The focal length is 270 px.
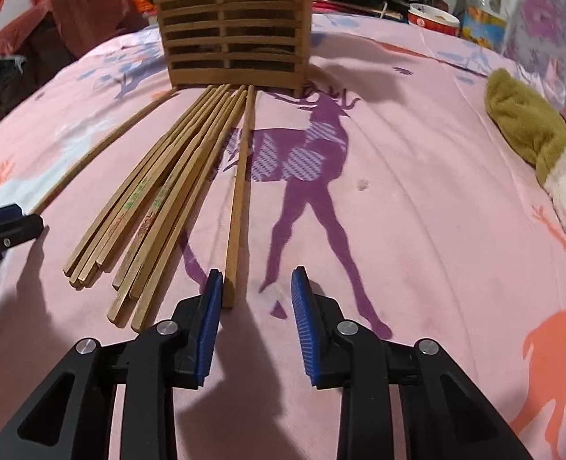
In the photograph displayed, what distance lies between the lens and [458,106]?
230 millimetres

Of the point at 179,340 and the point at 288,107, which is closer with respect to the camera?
the point at 179,340

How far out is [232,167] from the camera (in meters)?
0.173

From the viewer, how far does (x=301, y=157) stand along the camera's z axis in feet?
0.579

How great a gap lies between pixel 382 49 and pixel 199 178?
0.337m

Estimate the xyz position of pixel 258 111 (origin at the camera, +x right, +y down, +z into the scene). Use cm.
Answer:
(-2.0, -10.0, 21.4)

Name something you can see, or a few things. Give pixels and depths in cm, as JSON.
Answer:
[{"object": "tablecloth", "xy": [413, 199], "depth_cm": 15.6}]

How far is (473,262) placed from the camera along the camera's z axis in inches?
5.16

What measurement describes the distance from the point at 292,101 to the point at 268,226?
0.136 meters

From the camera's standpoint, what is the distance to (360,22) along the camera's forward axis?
37.6cm

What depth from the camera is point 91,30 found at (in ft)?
3.431

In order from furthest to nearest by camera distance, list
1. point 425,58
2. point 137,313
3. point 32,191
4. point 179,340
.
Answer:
point 425,58 > point 32,191 > point 137,313 > point 179,340

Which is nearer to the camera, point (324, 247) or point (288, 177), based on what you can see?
point (324, 247)

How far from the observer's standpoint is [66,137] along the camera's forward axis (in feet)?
0.674

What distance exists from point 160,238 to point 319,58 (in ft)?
0.928

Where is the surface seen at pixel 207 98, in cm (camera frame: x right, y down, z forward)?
(-6.9, -12.1, 22.4)

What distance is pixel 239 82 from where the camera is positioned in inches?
9.18
